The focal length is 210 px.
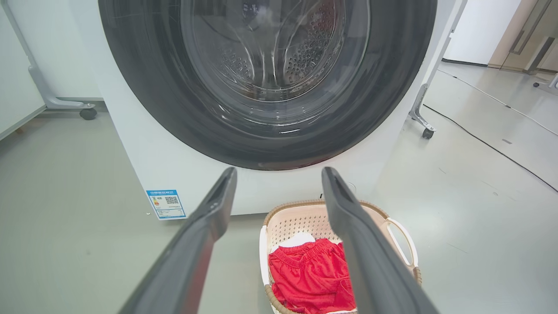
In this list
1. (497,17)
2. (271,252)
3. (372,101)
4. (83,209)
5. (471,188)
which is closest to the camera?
(372,101)

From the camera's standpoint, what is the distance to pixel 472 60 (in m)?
2.540

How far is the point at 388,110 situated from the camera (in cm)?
40.5

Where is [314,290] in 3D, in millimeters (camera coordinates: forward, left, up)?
(440, -72, -259)

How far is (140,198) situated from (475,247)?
100.6 cm

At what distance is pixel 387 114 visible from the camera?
0.413m

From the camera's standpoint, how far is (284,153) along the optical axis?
1.429ft

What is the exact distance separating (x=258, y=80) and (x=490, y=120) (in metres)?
1.690

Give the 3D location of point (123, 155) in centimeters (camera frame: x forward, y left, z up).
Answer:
(79.6, 59.1, 4.3)

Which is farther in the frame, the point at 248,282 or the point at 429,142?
the point at 429,142

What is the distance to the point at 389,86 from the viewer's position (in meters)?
0.379

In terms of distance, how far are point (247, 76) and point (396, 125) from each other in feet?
1.089

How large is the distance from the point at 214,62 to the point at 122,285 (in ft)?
1.695

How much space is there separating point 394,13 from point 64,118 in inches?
52.83

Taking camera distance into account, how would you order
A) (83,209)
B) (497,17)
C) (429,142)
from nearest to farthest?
(83,209)
(429,142)
(497,17)

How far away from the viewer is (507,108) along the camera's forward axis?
1.562m

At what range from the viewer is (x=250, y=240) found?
0.577 m

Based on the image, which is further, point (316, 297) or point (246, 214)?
point (246, 214)

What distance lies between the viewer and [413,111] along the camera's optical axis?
110.6 cm

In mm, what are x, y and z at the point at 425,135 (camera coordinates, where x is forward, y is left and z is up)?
(1037, -718, 150)

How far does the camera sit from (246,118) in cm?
40.6

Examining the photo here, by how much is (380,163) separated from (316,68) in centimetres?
29.1
